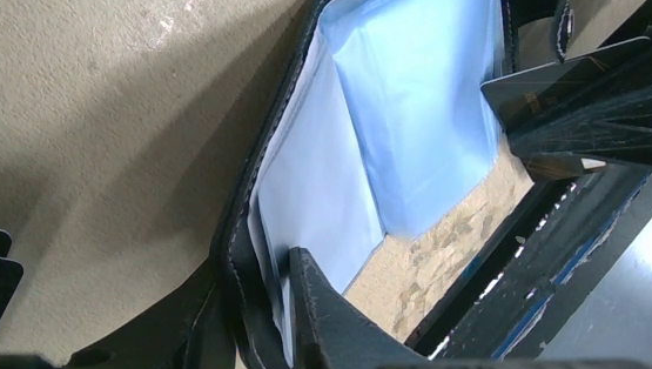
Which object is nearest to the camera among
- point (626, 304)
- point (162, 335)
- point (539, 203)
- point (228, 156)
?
point (162, 335)

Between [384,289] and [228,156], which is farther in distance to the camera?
[384,289]

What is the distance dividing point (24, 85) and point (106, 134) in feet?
0.074

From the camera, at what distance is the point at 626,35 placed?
0.577ft

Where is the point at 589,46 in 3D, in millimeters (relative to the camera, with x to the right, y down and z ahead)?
(122, -64, 240)

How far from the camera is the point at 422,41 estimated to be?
0.523 ft

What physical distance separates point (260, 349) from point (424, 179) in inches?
3.40

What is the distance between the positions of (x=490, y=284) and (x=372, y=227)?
0.409 ft

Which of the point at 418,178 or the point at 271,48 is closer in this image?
the point at 271,48

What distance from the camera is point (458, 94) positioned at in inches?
7.08

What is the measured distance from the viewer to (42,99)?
0.114m

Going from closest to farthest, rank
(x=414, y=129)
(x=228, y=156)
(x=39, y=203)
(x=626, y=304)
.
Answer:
(x=39, y=203) → (x=228, y=156) → (x=414, y=129) → (x=626, y=304)

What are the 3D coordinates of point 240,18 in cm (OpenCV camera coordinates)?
(-2.3, -4.5, 13.4)

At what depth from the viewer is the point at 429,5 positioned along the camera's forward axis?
0.155m

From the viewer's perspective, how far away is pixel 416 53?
16.0 cm

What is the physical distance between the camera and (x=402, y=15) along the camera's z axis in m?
0.151

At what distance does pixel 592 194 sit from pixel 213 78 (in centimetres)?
24.9

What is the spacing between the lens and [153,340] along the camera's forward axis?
0.077 m

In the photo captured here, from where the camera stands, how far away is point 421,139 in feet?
0.578

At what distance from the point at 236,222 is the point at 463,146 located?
4.03 inches

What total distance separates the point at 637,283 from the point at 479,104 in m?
0.308

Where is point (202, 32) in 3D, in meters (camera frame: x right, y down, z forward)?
(-0.032, -0.040, 0.129)

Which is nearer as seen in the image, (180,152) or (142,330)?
(142,330)
